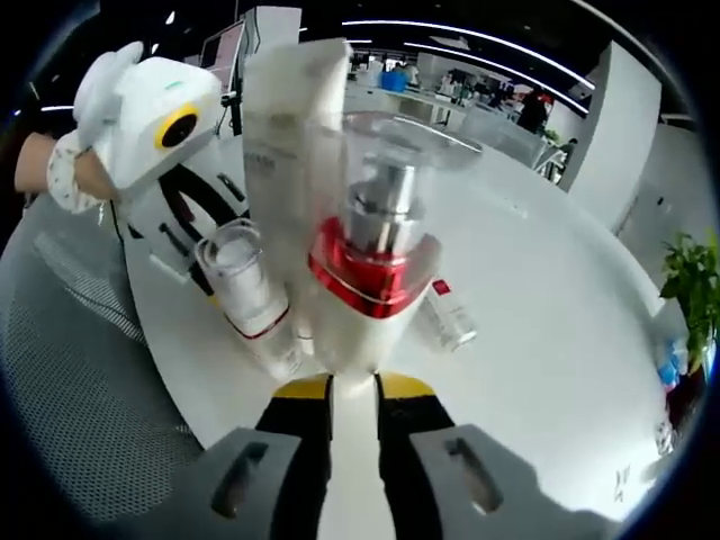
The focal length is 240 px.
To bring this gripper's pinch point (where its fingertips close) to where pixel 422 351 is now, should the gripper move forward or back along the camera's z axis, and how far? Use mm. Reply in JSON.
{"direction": "forward", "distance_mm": 57}

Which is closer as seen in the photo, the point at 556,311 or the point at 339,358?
the point at 339,358

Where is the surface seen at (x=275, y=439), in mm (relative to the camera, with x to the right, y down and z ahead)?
(-25, 52, 55)

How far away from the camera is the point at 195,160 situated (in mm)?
119

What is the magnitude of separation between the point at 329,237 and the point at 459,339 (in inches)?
5.83

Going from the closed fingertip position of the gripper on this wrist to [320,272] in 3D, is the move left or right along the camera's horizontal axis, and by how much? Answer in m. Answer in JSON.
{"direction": "left", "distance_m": 0.022}

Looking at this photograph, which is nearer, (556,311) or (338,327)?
(338,327)

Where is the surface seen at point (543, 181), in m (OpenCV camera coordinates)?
(0.715, -0.331, 0.640)

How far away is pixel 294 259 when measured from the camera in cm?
9.7

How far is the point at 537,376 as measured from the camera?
6.59 inches

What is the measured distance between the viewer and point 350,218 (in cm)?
6.1

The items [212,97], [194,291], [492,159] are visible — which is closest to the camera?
[212,97]

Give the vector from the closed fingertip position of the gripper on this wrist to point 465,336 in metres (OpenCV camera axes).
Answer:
(0.075, -0.001, 0.040)

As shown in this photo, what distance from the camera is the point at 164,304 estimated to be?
0.180 metres

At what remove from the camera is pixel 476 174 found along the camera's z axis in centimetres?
48.8

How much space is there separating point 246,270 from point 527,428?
245 millimetres

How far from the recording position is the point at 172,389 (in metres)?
0.129

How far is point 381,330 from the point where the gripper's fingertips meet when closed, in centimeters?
6.2

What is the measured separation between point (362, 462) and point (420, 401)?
3.63 inches

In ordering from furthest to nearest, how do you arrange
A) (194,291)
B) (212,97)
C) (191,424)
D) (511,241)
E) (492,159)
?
(492,159)
(511,241)
(194,291)
(191,424)
(212,97)

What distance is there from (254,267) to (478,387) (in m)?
0.193

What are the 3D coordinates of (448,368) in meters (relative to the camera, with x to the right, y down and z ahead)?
(0.077, 0.084, 0.175)

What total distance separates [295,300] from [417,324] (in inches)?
4.97

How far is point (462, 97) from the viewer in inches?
139.80

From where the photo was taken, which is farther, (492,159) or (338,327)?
(492,159)

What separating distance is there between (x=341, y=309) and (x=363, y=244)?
1.03 inches

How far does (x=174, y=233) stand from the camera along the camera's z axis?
10.9 centimetres
